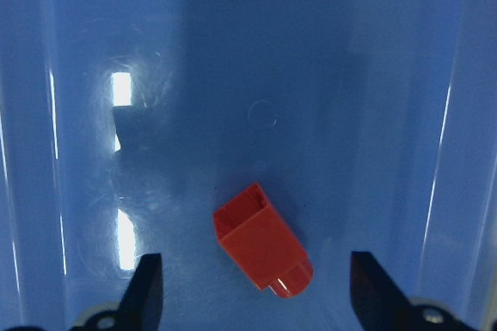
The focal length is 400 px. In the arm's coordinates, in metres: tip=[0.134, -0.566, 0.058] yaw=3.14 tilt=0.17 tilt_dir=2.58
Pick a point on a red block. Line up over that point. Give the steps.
Red block: pixel (260, 242)
Spot straight below the gripper: (239, 230)
Error right in the picture ≈ 0.010 m
Error up in the picture ≈ -0.008 m
Picture right, in the arm's axes = (cos(yaw), sin(yaw)) = (cos(3.14), sin(3.14)) = (-1.000, 0.002)
Picture up, in the arm's axes = (-sin(yaw), cos(yaw)) = (-0.002, -1.000)
Move = error right × picture right + error up × picture up = 0.010 × (-1.000, 0.002) + (-0.008) × (-0.002, -1.000) = (-0.010, 0.008) m
New position = tip + move = (0.134, -0.566) + (-0.010, 0.008) = (0.124, -0.558) m
Length of the move = √((-0.010)² + 0.008²) = 0.013 m
Lined up to begin with (within 0.02 m)? 0.013 < 0.02, so yes
